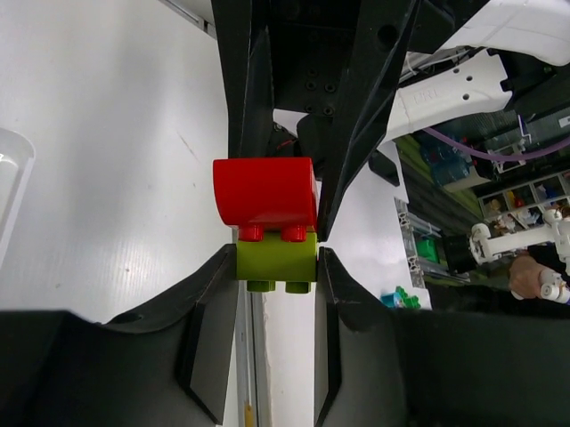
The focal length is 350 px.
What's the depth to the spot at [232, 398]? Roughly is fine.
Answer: 0.39 m
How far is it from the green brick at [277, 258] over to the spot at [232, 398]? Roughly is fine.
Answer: 0.32 m
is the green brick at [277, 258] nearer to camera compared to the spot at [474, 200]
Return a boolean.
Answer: true
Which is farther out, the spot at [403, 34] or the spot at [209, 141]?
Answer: the spot at [209, 141]
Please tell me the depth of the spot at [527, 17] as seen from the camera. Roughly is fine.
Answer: 0.28 m
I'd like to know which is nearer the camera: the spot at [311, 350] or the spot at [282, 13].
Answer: the spot at [282, 13]
